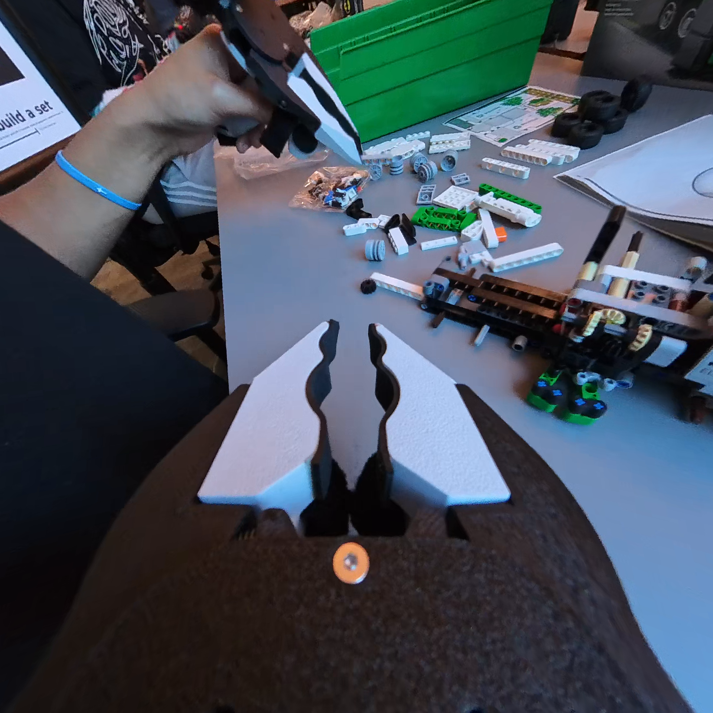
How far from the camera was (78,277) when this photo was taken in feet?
0.707

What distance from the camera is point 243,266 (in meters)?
0.321

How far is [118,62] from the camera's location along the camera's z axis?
725 millimetres

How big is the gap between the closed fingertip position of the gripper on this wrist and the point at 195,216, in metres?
1.060

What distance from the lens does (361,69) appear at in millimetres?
368

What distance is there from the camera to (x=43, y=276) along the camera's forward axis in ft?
0.627

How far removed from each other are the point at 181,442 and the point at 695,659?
0.650 ft

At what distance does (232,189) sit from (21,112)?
0.281 m

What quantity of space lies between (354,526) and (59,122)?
0.675 m

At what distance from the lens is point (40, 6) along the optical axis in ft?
1.996

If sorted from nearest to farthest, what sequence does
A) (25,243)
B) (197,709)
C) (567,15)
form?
(197,709), (25,243), (567,15)

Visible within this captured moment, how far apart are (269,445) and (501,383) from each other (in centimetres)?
16.2

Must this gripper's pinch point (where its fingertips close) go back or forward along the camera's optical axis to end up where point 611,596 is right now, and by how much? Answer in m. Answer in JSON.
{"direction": "back", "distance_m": 0.103}

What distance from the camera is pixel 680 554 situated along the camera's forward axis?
5.08 inches

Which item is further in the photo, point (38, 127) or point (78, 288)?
point (38, 127)

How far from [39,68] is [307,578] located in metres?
0.714

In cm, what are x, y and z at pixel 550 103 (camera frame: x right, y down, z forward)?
(25.2, -32.9, 39.0)

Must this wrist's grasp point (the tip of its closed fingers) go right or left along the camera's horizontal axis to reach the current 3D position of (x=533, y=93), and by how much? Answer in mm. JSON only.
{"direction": "right", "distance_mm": 248}

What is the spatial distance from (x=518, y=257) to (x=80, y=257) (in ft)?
1.435

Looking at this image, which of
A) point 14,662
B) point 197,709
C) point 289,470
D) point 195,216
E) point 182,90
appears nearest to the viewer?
point 197,709

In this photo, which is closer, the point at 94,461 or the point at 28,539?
the point at 28,539

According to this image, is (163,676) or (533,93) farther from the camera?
(533,93)

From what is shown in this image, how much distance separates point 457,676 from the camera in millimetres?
39

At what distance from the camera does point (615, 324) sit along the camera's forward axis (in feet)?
0.509

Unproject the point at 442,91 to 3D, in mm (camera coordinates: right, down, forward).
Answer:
(118, -366, 412)

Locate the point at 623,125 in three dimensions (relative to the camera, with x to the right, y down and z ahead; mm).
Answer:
(283, -245, 317)

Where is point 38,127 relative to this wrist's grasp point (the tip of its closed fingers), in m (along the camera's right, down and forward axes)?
(-0.443, -0.304, 0.266)
